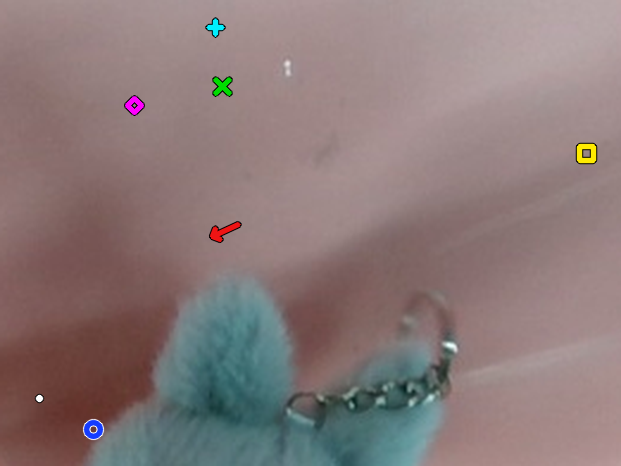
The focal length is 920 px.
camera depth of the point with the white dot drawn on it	24.7 centimetres
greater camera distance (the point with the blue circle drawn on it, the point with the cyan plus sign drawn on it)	the point with the blue circle drawn on it
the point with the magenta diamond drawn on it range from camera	21.8 centimetres
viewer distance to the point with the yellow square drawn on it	23.0 centimetres
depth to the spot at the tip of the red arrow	23.2 centimetres
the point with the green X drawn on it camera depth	21.8 centimetres
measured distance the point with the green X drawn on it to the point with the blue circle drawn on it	10.3 centimetres
